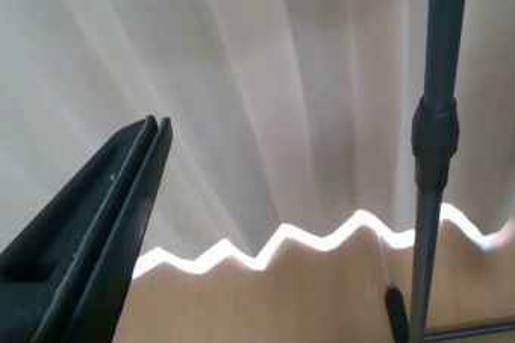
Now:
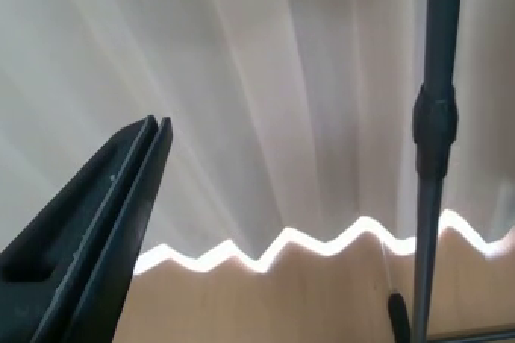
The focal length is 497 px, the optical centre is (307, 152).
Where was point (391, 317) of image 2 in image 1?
[388, 312]
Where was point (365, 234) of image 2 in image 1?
[362, 228]
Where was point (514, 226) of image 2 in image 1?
[511, 218]
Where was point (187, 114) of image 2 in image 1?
[184, 118]
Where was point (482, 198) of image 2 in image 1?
[479, 192]
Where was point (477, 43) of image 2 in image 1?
[471, 42]
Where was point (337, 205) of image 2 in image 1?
[333, 200]
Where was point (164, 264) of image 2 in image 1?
[160, 267]
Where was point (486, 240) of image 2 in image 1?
[483, 232]
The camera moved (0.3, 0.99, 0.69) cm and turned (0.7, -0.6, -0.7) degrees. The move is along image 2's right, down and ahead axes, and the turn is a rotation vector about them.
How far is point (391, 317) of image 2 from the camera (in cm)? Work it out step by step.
In image 1: (388, 312)
Lens distortion: small
With the camera's turn undone = (388, 312) rotated by (-0.7, 0.6, 0.7) degrees = (392, 320)
Disparity in y = 320 - 317 = 3 px, too small to triangulate
Depth by eye ~ 100.4 cm
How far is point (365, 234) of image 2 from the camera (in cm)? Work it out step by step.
In image 1: (362, 228)
Lens distortion: small
With the camera's turn undone = (362, 228) rotated by (-0.7, 0.6, 0.7) degrees = (366, 235)
Disparity in x = 366 - 365 = 1 px, too small to triangulate
Depth by eye ~ 114.3 cm
